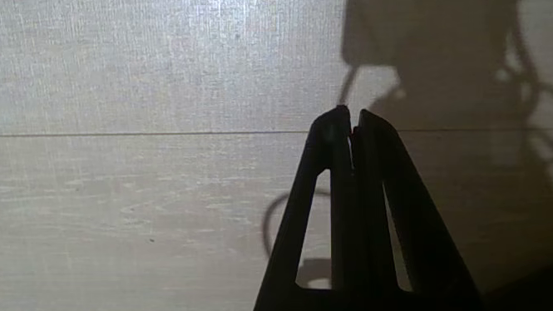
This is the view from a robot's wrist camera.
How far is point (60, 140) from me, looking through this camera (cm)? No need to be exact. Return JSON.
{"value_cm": 48}
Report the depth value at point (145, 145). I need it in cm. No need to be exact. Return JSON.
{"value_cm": 48}
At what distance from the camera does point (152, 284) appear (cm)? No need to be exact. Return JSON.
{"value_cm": 53}
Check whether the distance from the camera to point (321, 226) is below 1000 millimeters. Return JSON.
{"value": true}
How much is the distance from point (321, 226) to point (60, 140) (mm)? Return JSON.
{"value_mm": 243}
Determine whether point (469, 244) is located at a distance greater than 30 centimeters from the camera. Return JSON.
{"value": true}
